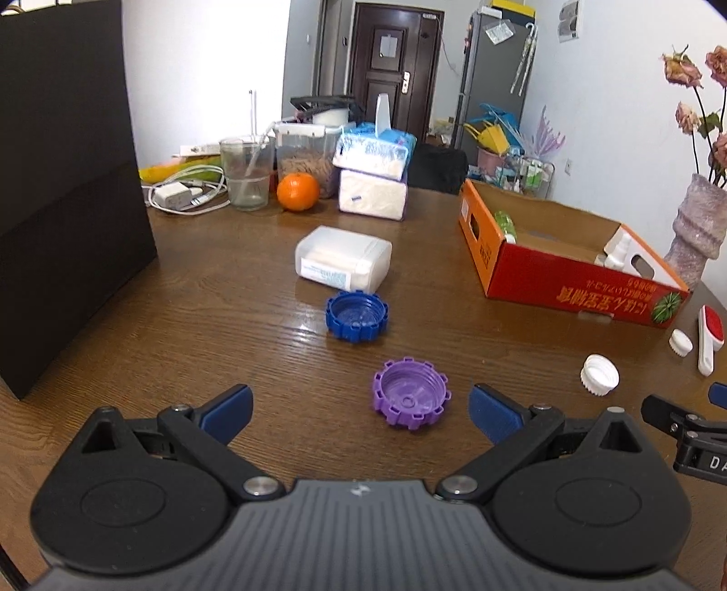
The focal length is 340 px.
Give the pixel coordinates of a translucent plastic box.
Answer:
(343, 258)

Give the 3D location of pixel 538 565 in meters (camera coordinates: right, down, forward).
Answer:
(0.028, 0.041, 0.036)

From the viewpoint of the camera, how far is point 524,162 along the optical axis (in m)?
1.764

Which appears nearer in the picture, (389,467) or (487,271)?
(389,467)

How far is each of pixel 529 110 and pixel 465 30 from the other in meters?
2.177

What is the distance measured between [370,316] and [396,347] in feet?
0.116

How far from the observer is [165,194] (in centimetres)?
45.2

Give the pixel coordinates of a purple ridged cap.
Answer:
(411,399)

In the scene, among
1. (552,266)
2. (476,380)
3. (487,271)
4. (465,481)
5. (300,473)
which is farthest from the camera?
(487,271)

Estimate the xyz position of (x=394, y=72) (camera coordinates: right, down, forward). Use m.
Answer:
(0.432, -3.092, 3.779)

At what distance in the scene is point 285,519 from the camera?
49mm

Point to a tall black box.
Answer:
(68, 190)

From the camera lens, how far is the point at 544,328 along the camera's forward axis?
12.94 inches

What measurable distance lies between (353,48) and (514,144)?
296.9 cm

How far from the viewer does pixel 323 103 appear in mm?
479

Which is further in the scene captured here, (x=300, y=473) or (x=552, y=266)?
(x=552, y=266)

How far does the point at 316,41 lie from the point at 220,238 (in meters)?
3.361

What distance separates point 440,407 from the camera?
0.718ft

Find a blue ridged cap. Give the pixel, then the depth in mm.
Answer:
(358, 314), 302 mm

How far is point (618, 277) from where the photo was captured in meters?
0.316

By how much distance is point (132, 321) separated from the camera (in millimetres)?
274
